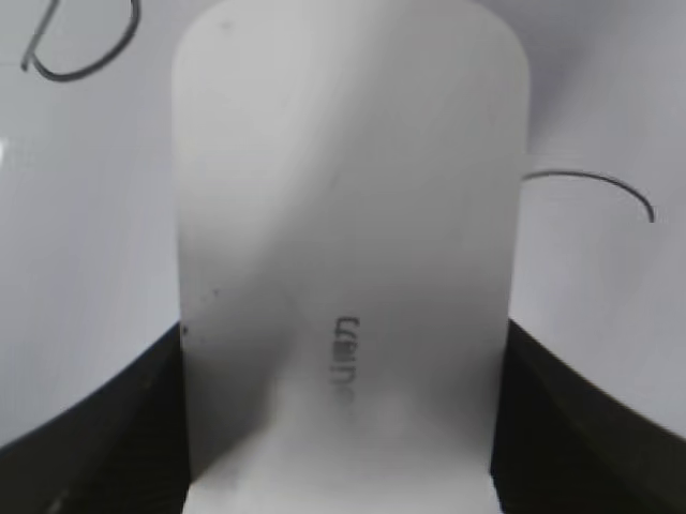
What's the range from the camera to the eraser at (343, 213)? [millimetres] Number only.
97
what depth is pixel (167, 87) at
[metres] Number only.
0.204
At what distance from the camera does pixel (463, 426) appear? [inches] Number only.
4.1
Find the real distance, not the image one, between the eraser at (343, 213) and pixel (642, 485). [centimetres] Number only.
6.0
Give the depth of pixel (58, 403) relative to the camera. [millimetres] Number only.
244
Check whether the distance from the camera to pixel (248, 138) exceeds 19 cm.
no
